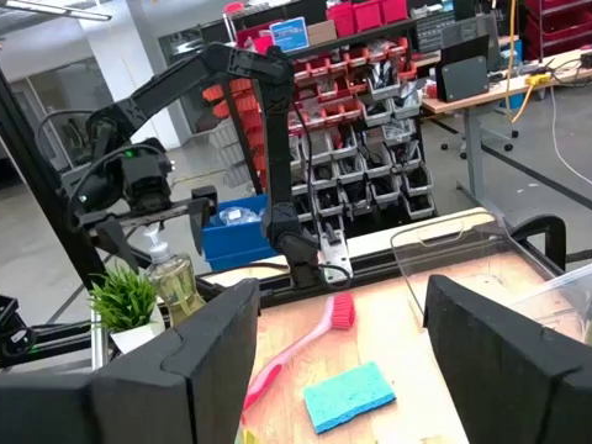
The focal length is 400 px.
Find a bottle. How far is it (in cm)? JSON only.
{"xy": [170, 270], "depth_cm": 53.0}
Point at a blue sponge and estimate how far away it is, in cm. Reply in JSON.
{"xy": [357, 390], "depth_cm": 49.2}
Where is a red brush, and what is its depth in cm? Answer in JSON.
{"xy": [338, 318], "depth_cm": 61.9}
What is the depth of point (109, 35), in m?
5.03
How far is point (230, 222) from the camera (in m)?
2.61
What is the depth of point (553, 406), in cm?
5.9
